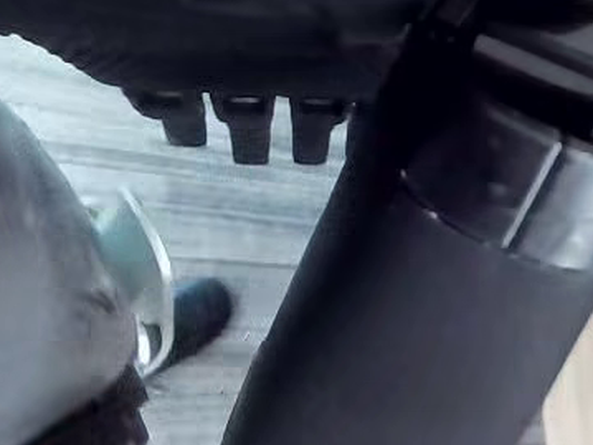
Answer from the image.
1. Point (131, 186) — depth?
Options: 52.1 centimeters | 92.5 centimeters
52.1 centimeters
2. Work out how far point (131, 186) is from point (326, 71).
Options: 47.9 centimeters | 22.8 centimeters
47.9 centimeters
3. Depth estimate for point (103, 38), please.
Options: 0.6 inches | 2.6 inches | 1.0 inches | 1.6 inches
2.6 inches
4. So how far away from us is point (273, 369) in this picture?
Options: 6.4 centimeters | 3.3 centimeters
6.4 centimeters
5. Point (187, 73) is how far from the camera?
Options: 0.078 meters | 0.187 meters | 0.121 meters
0.078 meters
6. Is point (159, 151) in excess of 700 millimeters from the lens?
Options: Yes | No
No
